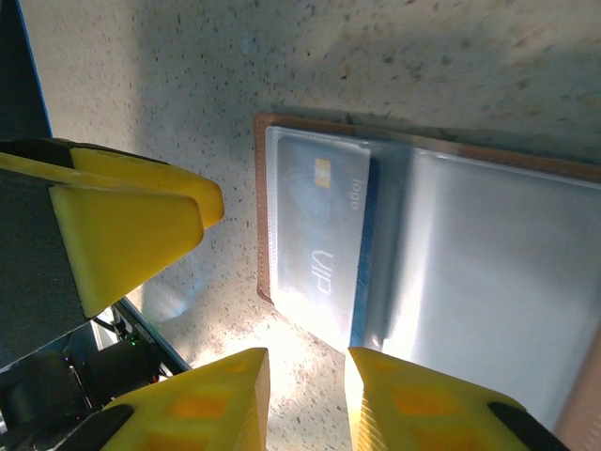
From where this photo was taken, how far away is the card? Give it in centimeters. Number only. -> 15.4
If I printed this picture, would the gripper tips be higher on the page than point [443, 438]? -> yes
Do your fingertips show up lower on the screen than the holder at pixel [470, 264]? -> yes
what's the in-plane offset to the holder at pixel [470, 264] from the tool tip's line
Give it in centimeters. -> right 5.0, up 1.3
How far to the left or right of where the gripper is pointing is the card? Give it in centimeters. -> right 0.8
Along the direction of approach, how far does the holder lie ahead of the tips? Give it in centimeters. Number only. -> 2.8
